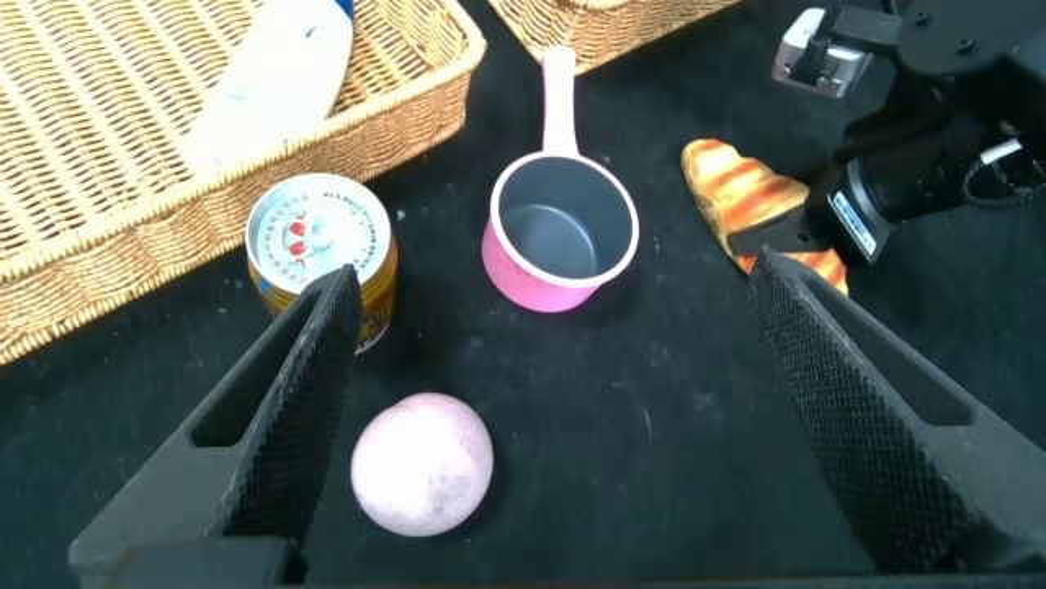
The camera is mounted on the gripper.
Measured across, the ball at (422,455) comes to 6.7 centimeters.
